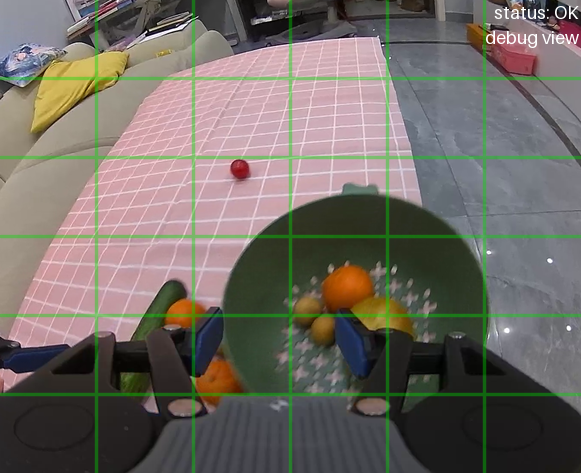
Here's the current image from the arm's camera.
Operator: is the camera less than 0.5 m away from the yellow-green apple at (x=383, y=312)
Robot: yes
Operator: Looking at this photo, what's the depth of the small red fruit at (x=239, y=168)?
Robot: about 0.446 m
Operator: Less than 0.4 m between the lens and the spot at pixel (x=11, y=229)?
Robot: no
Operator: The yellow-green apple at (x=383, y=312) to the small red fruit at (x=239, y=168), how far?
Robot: about 0.305 m
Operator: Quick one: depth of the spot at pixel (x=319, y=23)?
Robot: about 2.023 m
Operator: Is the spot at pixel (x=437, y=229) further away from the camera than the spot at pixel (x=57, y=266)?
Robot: no
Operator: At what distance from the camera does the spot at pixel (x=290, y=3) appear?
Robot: about 1.630 m
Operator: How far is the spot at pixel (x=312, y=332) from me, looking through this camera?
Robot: about 0.275 m
